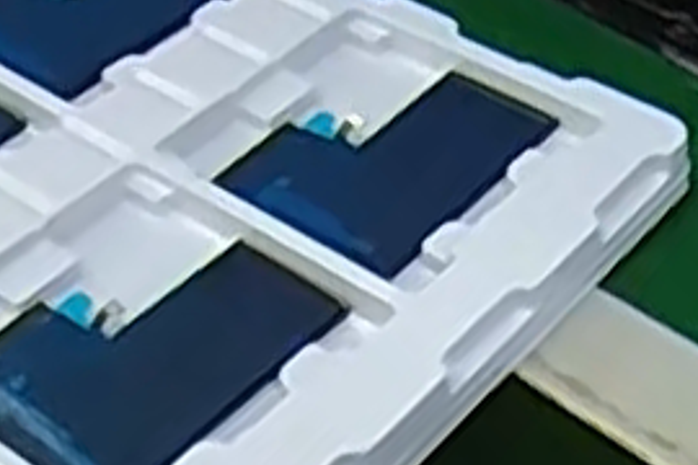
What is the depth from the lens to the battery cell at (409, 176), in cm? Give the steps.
Opposite edges: (219, 182), (557, 123)
Physical size across the view ≈ 10.5 cm
Size in pixels = sqrt((557 - 219)^2 + (182 - 123)^2) = 343 px
Focal length ≈ 1580 px
Depth = focal length * physical size / size in pixels = 1580 * 10.5 / 343 = 48.4 cm
